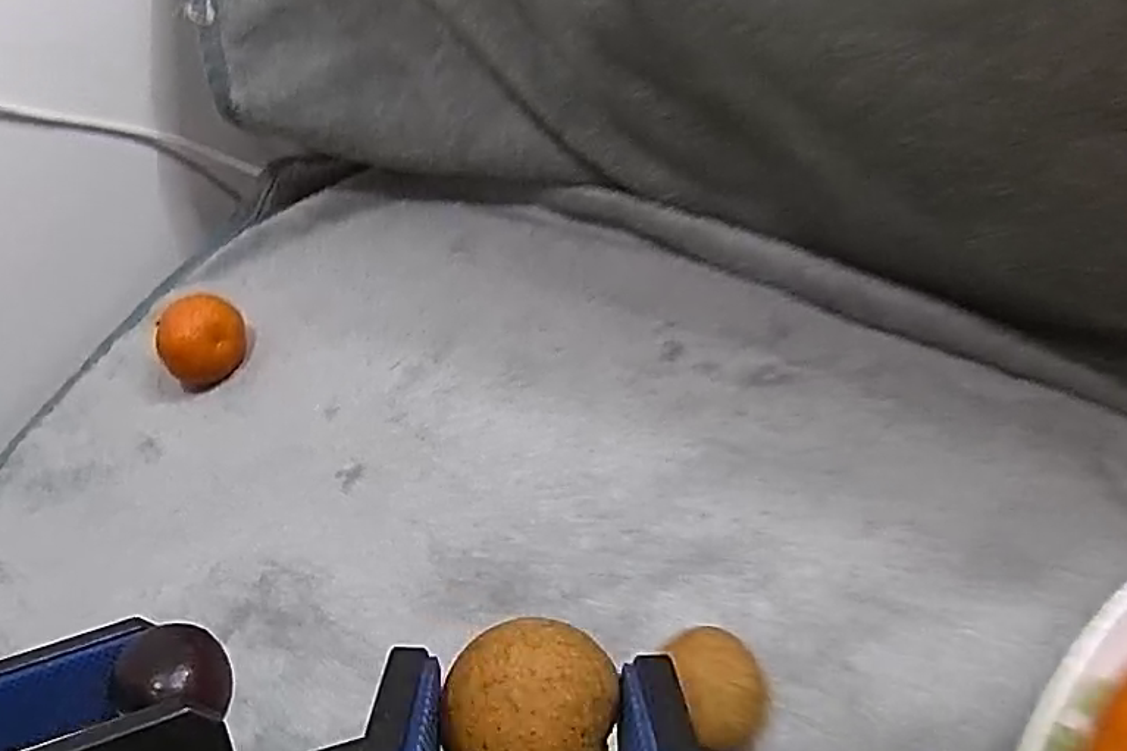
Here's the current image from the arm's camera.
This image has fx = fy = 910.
checking depth order, the brown rough-skinned fruit @ 532,687 or the small orange @ 199,334 nearer the camera?
Answer: The brown rough-skinned fruit
Can you estimate how wide the small orange @ 199,334 actually is? Round it.
Answer: 4 cm
